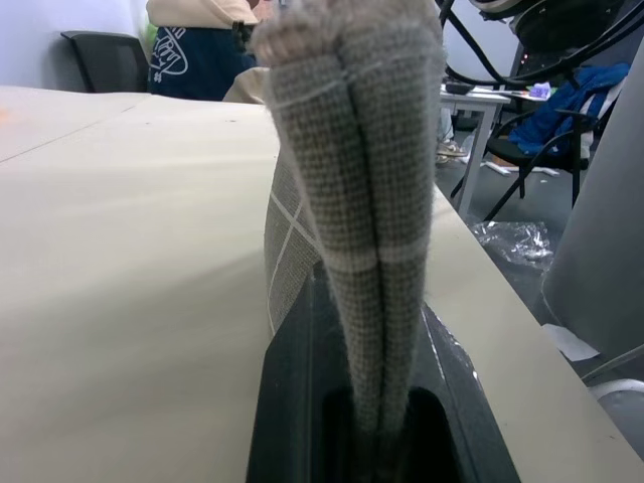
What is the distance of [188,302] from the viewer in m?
0.191

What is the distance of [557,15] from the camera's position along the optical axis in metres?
0.282

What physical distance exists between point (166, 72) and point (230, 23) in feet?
0.652

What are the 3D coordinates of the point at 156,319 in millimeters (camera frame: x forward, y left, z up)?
(178, 74, -35)

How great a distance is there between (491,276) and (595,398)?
95 millimetres

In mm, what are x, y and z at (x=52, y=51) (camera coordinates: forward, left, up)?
(986, 672, 482)

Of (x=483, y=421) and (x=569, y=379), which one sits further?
(x=569, y=379)

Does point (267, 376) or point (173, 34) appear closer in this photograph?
point (267, 376)

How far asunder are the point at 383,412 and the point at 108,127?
0.530 m

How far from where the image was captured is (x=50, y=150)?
0.383 metres

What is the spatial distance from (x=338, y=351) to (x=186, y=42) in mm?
1079

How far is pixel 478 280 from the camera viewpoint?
0.238 meters

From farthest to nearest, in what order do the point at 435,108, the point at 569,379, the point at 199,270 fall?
the point at 199,270 > the point at 569,379 > the point at 435,108

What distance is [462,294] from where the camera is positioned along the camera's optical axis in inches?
8.84

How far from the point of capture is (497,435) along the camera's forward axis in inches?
2.28

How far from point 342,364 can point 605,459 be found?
0.419 ft

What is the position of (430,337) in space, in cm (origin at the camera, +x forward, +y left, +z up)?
(6.9, -1.9, -1.6)

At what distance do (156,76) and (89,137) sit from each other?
2.106 feet

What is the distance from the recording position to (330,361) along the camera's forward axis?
0.205 feet

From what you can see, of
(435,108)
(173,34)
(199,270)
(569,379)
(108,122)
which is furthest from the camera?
(173,34)

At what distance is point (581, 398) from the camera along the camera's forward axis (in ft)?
0.512

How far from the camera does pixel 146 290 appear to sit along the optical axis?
19.8cm

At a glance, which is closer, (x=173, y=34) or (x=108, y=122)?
(x=108, y=122)
